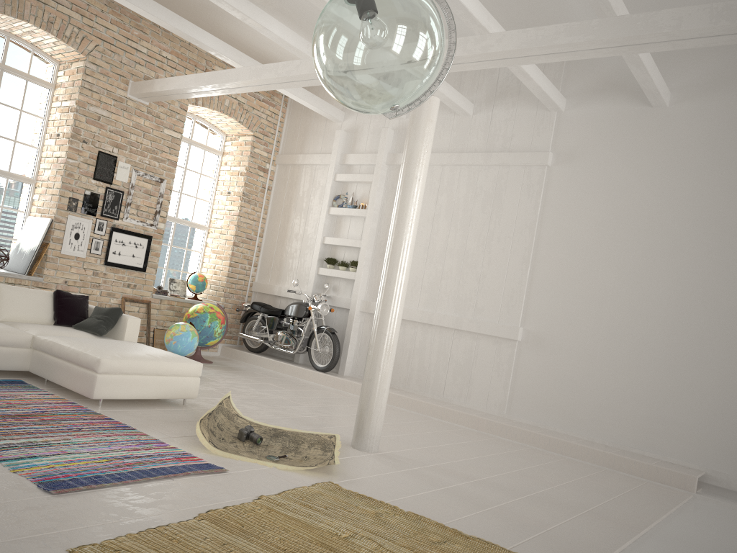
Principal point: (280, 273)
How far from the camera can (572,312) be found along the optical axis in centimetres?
770

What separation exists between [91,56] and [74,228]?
2.23 meters

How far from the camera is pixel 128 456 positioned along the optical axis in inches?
160

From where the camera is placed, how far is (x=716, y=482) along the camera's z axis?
6525mm

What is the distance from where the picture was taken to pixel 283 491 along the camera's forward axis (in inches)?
154

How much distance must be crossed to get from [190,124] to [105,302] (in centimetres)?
341

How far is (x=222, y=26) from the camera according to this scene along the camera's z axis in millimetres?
9105

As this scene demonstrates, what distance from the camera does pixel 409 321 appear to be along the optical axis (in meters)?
9.06

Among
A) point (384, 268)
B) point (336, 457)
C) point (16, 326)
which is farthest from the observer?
point (16, 326)

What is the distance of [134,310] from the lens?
30.4 ft

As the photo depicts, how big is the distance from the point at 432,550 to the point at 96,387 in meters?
2.97

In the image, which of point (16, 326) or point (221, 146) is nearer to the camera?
point (16, 326)

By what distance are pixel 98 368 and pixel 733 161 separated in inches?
269

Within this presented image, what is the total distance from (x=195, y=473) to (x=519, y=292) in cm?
559

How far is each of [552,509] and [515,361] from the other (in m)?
3.57

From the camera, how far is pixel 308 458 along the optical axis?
188 inches

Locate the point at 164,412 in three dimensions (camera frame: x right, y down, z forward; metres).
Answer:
(-1.00, 1.20, 5.55)

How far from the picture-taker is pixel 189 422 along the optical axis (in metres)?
5.34

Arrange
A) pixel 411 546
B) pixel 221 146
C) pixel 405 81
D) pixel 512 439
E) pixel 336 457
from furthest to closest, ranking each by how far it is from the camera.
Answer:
pixel 221 146
pixel 512 439
pixel 336 457
pixel 411 546
pixel 405 81

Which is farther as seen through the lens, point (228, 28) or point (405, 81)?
point (228, 28)

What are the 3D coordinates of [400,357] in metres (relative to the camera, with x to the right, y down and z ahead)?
(1.71, 1.19, 9.08)

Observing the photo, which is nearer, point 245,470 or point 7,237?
point 245,470

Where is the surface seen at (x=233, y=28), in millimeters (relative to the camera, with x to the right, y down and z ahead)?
(-660, -3474, 9111)
